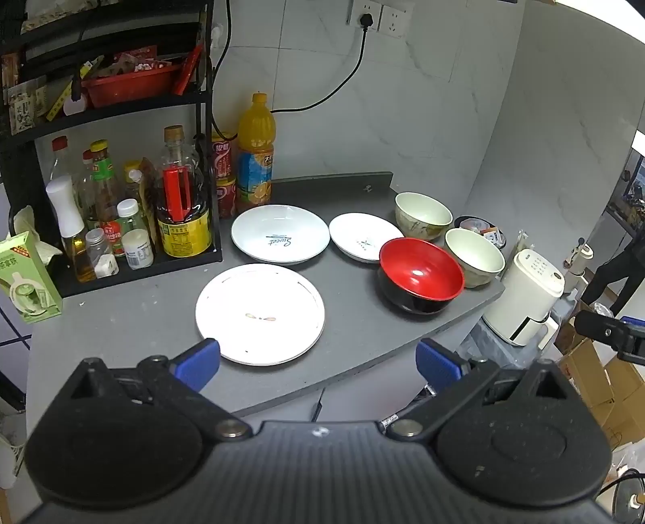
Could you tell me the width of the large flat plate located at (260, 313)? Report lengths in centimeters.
20.0 cm.
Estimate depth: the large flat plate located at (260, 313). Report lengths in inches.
18.9 in.
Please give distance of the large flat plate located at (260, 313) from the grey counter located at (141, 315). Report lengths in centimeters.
20.9 cm.
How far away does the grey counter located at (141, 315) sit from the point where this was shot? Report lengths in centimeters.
44.3 cm.
